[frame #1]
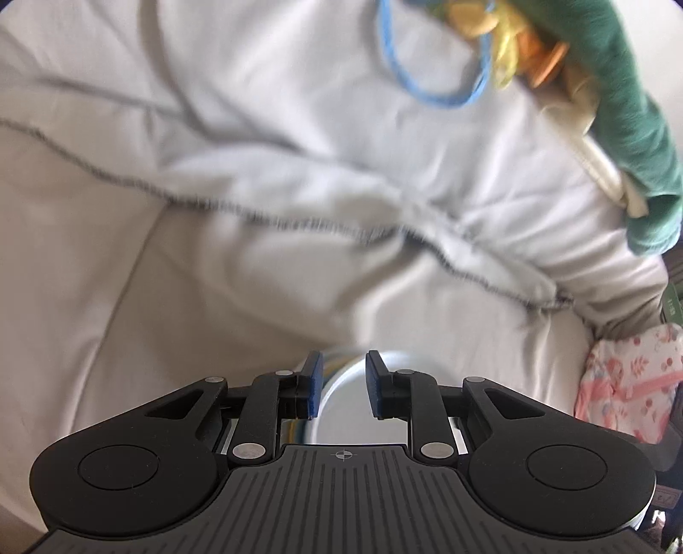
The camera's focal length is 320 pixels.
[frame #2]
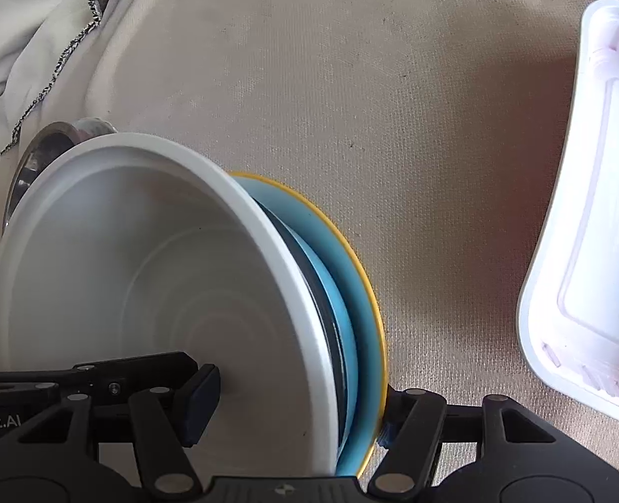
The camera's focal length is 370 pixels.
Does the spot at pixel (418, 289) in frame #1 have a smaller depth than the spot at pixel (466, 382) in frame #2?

no

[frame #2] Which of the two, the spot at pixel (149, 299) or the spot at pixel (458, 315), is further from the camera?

the spot at pixel (458, 315)

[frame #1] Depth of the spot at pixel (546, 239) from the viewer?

53.3 centimeters

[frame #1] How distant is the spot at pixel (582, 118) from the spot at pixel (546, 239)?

27.0 centimeters

